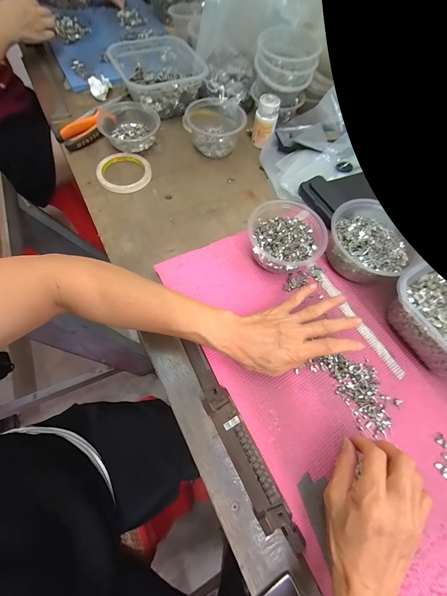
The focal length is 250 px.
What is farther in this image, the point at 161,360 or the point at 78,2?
the point at 78,2

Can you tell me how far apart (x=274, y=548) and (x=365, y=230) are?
1.394 feet

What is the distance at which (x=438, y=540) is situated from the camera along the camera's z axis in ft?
0.90

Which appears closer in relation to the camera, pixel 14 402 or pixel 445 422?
pixel 445 422

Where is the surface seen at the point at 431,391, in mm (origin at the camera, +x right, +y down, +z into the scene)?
(284, 128, 341)

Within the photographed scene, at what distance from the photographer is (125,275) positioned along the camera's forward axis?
11.34 inches

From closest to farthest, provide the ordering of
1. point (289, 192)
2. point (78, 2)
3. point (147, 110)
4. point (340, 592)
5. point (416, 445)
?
point (340, 592) → point (416, 445) → point (289, 192) → point (147, 110) → point (78, 2)

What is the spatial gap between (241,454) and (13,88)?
1.02 m

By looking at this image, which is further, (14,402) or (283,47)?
(14,402)

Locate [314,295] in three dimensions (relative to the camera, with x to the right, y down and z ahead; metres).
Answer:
(0.142, -0.004, 0.388)

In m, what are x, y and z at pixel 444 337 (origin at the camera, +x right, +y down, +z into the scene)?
(0.284, 0.050, 0.321)

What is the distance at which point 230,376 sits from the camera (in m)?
0.33

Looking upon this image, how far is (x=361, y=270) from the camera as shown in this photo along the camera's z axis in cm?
36.3

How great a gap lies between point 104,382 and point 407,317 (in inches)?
37.85

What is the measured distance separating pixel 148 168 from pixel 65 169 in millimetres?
452

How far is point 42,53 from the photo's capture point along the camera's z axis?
1.918 feet

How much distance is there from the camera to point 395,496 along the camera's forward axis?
8.56 inches

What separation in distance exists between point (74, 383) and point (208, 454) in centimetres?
69.8

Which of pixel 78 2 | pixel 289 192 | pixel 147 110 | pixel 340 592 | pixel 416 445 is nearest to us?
pixel 340 592

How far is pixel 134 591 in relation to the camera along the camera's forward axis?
39.3cm

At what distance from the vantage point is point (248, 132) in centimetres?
54.0

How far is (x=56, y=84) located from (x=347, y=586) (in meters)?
0.93

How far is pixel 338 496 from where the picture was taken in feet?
0.79
